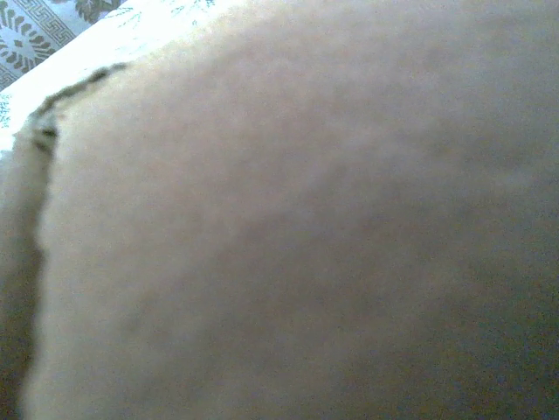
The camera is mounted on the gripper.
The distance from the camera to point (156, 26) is 234 mm.
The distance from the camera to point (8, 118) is 231 mm.
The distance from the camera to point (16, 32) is 236 mm.
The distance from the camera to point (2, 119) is 232 mm.
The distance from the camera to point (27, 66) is 253 mm.
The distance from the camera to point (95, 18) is 258 mm.
